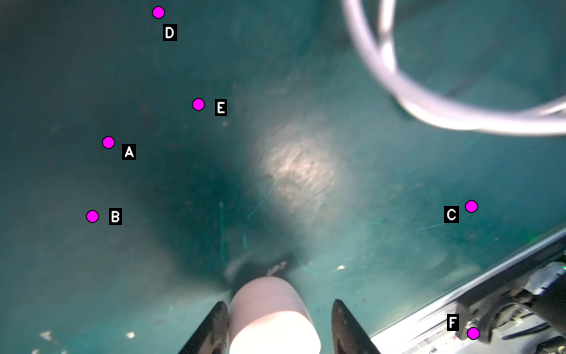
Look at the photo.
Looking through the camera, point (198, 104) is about 6.5 cm away.
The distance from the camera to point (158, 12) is 5.4 cm.
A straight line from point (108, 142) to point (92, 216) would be 2.8 cm long.
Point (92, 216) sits 7.1 cm from the camera.
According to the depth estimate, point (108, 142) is 6.3 cm from the camera.
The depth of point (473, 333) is 21.0 cm.
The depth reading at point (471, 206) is 12.9 cm.
